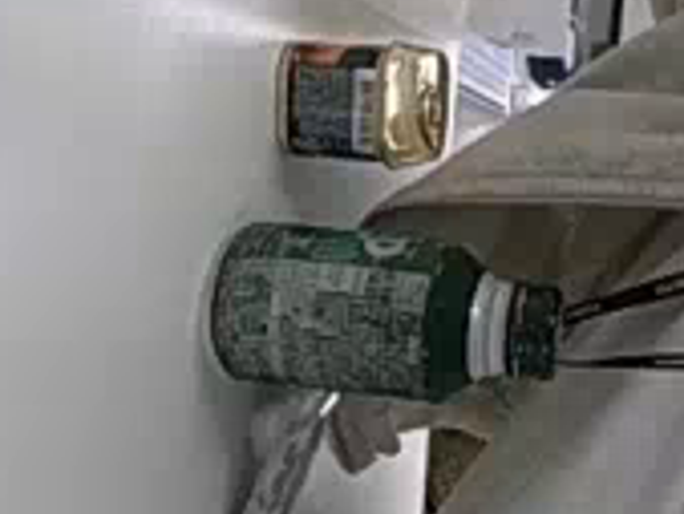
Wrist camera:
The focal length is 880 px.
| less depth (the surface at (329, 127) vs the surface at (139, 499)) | The surface at (139, 499). |
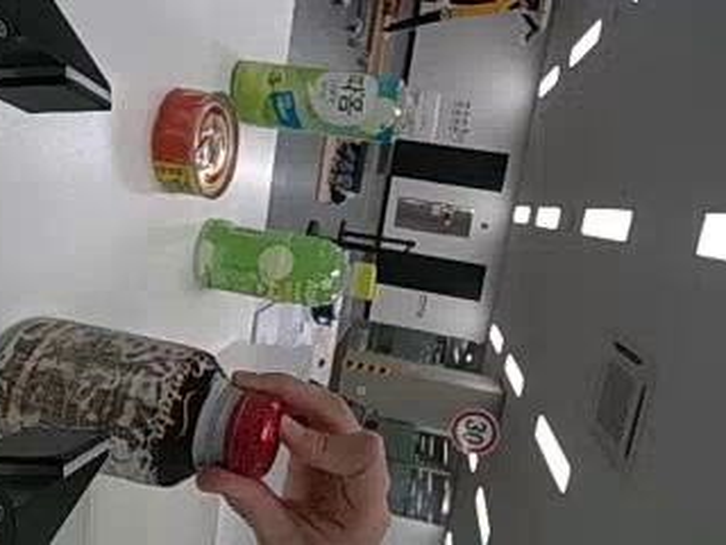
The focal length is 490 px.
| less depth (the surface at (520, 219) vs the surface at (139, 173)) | The surface at (139, 173). |
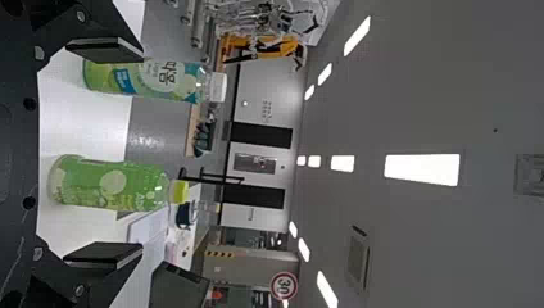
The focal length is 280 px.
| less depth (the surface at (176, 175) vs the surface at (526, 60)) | The surface at (526, 60). |
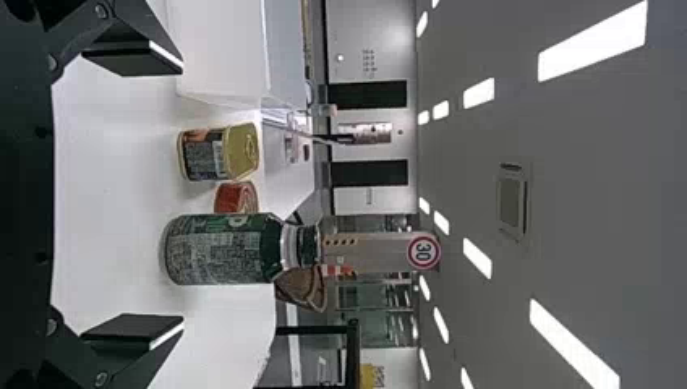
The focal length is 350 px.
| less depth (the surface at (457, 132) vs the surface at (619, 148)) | The surface at (619, 148). |
